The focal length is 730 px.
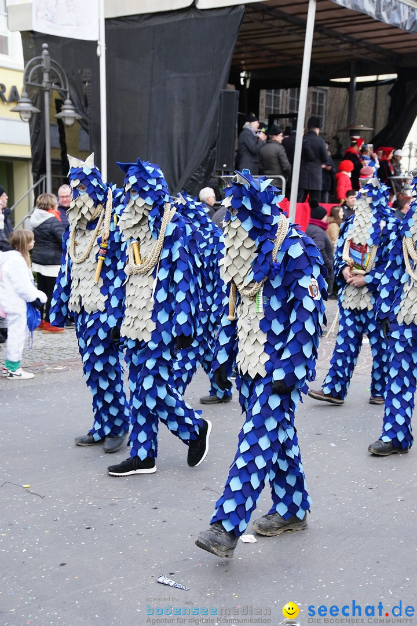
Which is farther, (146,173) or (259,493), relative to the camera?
(146,173)

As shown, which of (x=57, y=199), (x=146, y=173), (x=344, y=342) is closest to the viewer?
(x=146, y=173)

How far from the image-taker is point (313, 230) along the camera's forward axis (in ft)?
34.4

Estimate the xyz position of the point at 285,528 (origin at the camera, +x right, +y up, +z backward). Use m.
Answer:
(0.42, -1.18, -3.98)

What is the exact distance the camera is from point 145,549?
3.80 meters

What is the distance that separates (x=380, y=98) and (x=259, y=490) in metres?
16.8

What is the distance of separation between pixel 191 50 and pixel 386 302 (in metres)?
7.96

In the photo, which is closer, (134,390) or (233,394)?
(134,390)

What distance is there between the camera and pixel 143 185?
4.79m

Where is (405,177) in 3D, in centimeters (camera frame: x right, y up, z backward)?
(419, 289, -1549)

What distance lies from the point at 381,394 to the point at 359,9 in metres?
7.22

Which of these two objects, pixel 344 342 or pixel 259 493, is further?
pixel 344 342

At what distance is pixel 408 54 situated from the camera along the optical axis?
1688cm

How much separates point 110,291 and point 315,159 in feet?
29.2

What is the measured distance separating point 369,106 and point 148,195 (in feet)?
50.7

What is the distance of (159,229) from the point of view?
4895 millimetres

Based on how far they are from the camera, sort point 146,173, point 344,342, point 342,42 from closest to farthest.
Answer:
point 146,173 < point 344,342 < point 342,42

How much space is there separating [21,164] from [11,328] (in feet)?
38.7

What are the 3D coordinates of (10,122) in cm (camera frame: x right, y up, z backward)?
(-477, 460, -1756)

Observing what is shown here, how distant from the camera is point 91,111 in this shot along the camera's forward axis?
1394cm

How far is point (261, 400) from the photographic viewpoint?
373 cm

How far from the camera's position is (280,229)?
383 cm

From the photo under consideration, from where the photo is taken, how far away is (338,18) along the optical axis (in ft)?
44.8
